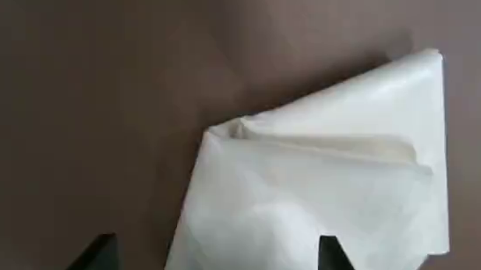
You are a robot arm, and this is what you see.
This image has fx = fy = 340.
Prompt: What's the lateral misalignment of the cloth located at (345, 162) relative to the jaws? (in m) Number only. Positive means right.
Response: +0.09

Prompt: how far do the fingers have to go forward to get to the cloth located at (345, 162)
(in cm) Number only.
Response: 11

